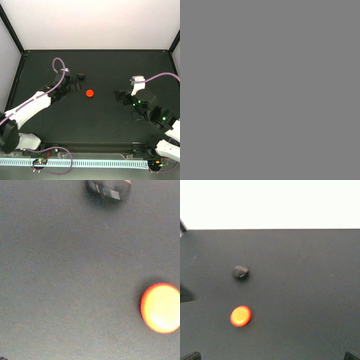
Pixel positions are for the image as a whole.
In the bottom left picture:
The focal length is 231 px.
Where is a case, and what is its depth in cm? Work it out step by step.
Location: (163, 307)
Endpoints: (162, 283), (162, 333)
Apparent size = 333 − 283 = 50 px
Real size ≈ 5.0 cm
Depth = focal length × real size / apparent size = 231 × 5.0 / 50 = 23.1 cm
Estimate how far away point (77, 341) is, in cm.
21.5
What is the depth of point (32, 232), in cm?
22.9
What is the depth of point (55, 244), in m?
0.232
